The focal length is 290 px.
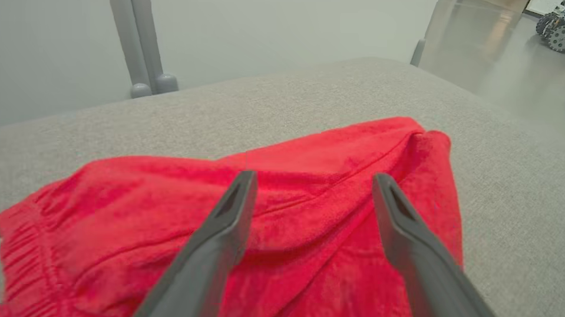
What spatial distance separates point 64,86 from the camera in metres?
0.520

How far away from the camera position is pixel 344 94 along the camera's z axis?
1.229 ft

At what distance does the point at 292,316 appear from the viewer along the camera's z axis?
140 mm

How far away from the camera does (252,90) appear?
14.37 inches

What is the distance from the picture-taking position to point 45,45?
1.560 feet

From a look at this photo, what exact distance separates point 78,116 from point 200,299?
29.8 cm

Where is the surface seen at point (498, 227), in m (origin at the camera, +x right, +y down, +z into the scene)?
(0.185, 0.059, 0.230)

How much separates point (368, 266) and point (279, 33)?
672mm

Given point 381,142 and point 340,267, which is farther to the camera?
point 381,142

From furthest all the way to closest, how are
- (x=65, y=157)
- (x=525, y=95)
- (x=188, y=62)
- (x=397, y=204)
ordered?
(x=525, y=95), (x=188, y=62), (x=65, y=157), (x=397, y=204)

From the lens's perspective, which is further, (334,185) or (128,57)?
(128,57)

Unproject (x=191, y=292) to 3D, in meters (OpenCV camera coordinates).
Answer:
(-0.020, 0.029, 0.063)

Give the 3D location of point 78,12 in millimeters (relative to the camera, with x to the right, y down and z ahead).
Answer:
(-327, -235, 474)

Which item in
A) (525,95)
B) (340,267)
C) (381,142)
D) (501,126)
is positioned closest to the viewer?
(340,267)

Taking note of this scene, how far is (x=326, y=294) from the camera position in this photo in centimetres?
14.3

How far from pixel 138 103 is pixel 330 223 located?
26.8cm

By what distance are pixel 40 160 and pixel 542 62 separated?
2.706m

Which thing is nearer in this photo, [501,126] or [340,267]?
[340,267]

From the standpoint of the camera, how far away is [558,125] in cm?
122.9

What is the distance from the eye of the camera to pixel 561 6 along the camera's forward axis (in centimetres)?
217.9

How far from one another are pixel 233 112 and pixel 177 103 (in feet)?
0.215

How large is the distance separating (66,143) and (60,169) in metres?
0.036

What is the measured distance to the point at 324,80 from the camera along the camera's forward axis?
1.342 ft
